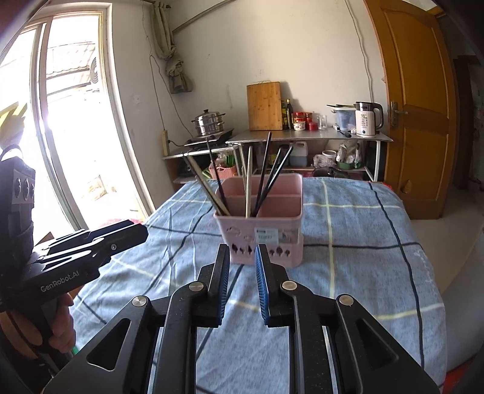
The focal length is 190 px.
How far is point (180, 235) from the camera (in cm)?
45.3
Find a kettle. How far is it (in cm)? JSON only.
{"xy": [365, 110], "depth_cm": 87.4}
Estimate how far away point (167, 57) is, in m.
1.30
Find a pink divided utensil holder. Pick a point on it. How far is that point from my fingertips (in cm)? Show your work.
Where the fingertips would meet: pixel (242, 255), depth: about 12.9 cm
Pink divided utensil holder: pixel (276, 226), depth: about 28.2 cm
Ahead = object depth - fingertip depth = 28.2 - 12.9 = 15.3 cm
Right of the fingertips: about 5.3 cm
Down from the fingertips: about -0.1 cm
Straight-line distance = sqrt(ahead^2 + right^2 + down^2) = sqrt(15.3^2 + 5.3^2 + (-0.1)^2) = 16.2 cm
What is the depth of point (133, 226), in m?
0.15
